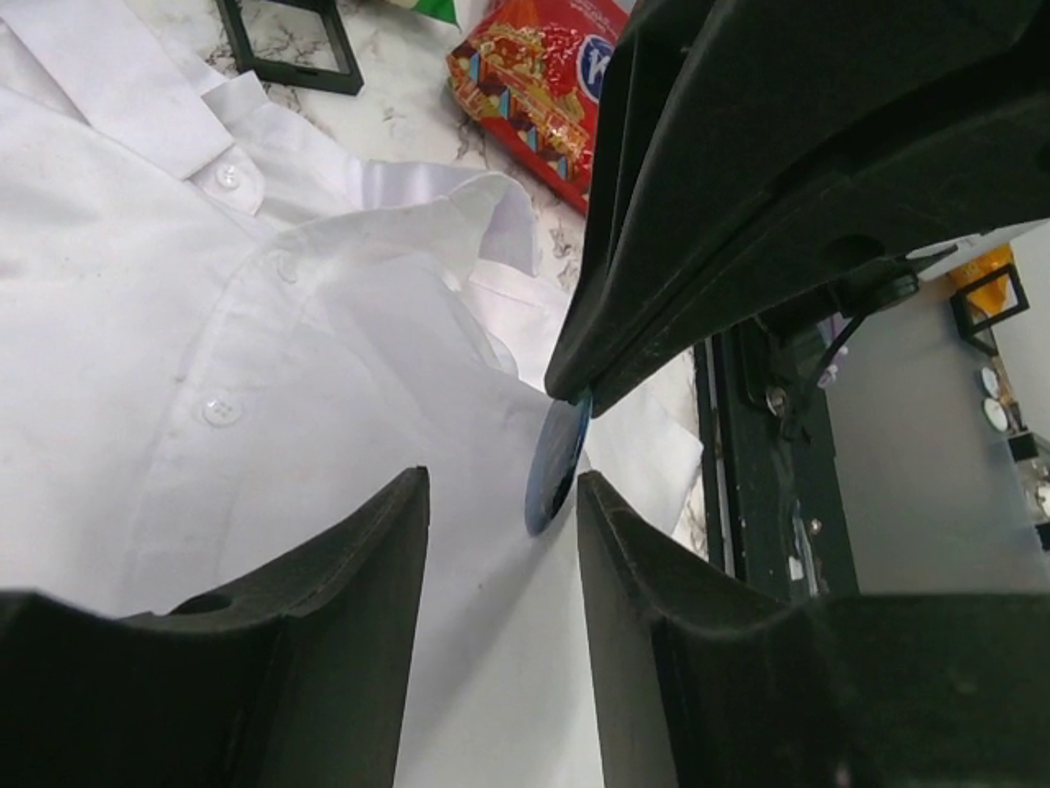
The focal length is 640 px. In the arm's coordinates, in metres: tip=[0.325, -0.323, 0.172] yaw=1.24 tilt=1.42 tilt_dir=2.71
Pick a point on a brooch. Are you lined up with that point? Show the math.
Brooch: pixel (555, 468)
Where the gripper would land if lowered vertically: (501, 482)
Gap right in the picture ≈ 0.012 m
Gap up in the picture ≈ 0.004 m
Picture right, in the arm's axes = (cos(yaw), sin(yaw)) = (cos(1.24), sin(1.24)) = (0.325, 0.946)
Picture up, in the arm's axes = (-sin(yaw), cos(yaw)) = (-0.946, 0.325)
Move = gap right × picture right + gap up × picture up = 0.012 × (0.325, 0.946) + 0.004 × (-0.946, 0.325) = (0.000, 0.013) m
Goal = tip + move = (0.325, -0.323) + (0.000, 0.013) = (0.325, -0.310) m
Length of the move = √(0.000² + 0.013²) = 0.013 m
Lined up (within 0.02 m)? 0.013 < 0.02, so yes
